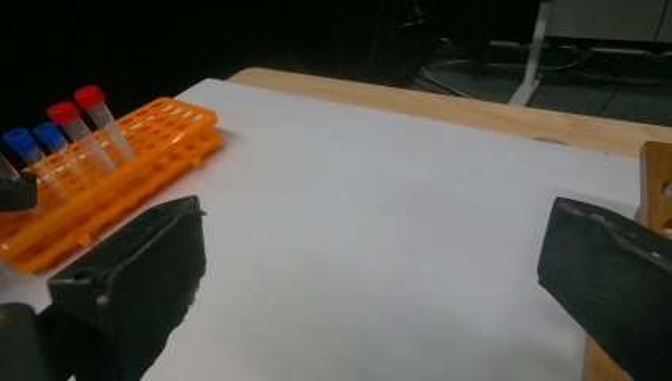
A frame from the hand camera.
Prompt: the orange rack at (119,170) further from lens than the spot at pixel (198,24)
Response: no

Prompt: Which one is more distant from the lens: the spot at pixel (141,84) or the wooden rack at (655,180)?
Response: the spot at pixel (141,84)

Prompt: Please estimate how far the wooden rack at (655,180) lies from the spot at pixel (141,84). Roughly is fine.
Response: 119 centimetres

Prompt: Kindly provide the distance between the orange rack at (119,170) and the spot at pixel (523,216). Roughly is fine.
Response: 38 centimetres

